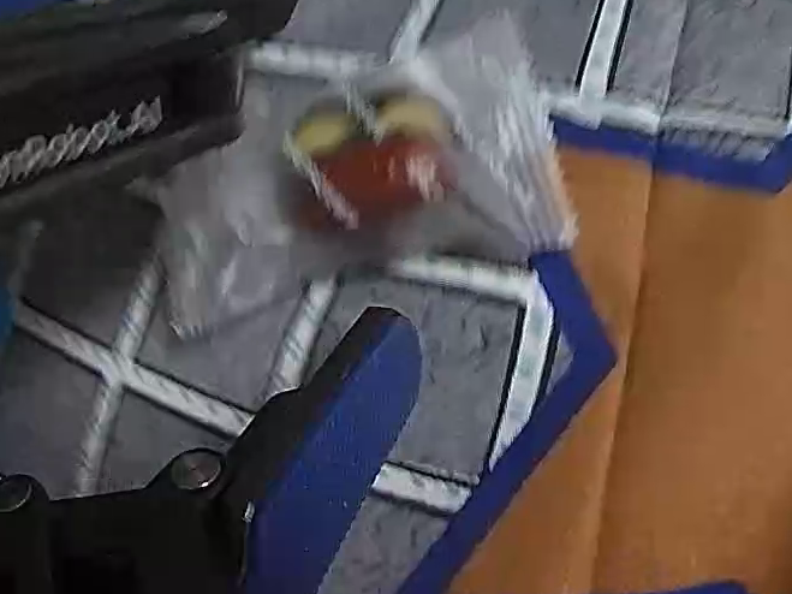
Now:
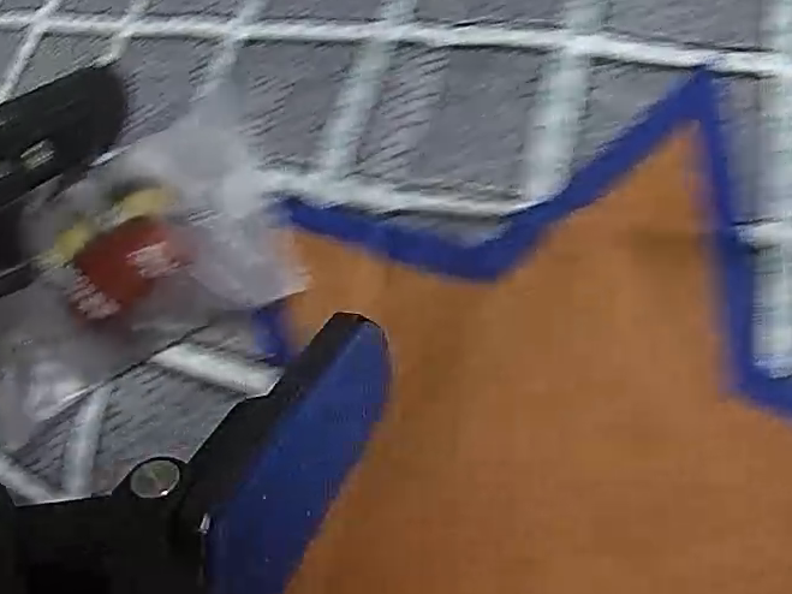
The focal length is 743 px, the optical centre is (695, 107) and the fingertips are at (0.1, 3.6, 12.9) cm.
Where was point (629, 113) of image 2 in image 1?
out of view
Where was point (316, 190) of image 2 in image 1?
[581, 108]
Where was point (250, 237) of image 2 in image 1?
[519, 150]
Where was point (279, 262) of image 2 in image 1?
[549, 174]
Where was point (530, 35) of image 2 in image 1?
out of view
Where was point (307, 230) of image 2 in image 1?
[570, 145]
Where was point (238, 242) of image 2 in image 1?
[507, 155]
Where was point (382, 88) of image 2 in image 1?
[629, 16]
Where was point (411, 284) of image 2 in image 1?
[681, 196]
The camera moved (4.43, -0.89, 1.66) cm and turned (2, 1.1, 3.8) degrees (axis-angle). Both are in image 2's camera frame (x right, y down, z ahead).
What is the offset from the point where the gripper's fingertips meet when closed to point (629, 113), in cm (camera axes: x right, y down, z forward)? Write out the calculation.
Match in image 1: out of view, so can't triangulate
Estimated depth ≈ 13.6 cm
Right of the camera = (x - centre x) * depth / focal length = (629 - 695) * 13.6 / 743 = -1.2 cm
Down from the camera = (y - centre y) * depth / focal length = (113 - 107) * 13.6 / 743 = 0.1 cm
Offset = (right, down, depth) - fingertips = (-1.2, 0.1, 13.6) - (0.1, 3.6, 12.9) = (-1.3, -3.5, 0.7) cm
Between the fingers? no
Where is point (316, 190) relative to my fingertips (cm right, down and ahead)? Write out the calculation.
Match in image 1: (581, 108)
Lens distortion: too large to triangulate
Estimated depth ≈ 12.5 cm
Right of the camera ≈ -7.1 cm
Down from the camera ≈ 1.5 cm
Offset = (right, down, depth) - fingertips = (-7.1, 1.5, 12.5) - (0.1, 3.6, 12.9) = (-7.2, -2.1, -0.4) cm
Between the fingers? no
